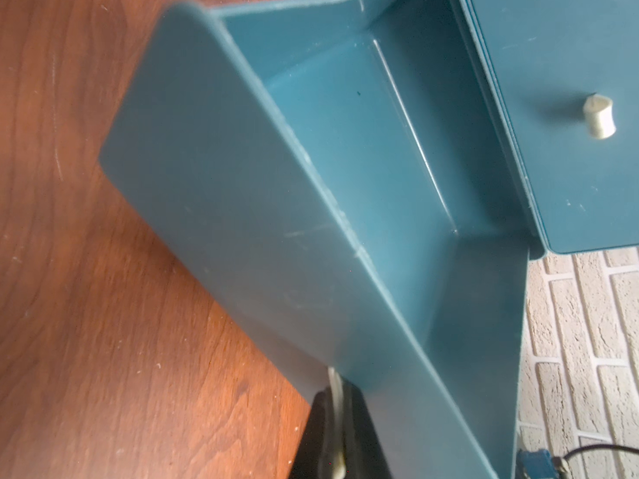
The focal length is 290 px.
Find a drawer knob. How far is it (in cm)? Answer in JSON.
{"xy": [599, 104], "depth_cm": 13.4}
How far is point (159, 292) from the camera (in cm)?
15.5
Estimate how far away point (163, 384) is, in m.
0.148
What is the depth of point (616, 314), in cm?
51.3
